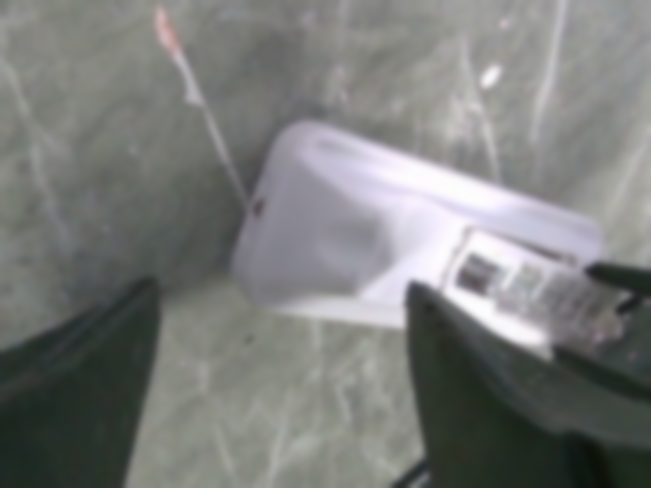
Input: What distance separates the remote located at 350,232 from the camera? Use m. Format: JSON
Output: {"estimate_m": 0.149}
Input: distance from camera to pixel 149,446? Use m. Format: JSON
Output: {"estimate_m": 0.170}
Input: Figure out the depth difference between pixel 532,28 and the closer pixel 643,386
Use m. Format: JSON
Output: {"estimate_m": 0.024}
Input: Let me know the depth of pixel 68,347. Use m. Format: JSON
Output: {"estimate_m": 0.097}
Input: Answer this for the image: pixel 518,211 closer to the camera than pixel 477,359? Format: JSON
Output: {"estimate": false}
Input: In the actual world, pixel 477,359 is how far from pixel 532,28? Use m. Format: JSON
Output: {"estimate_m": 0.127}
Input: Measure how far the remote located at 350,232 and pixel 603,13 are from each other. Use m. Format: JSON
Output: {"estimate_m": 0.120}
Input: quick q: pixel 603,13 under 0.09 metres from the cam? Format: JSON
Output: {"estimate": false}
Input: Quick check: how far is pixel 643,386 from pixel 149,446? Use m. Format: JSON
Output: {"estimate_m": 0.133}
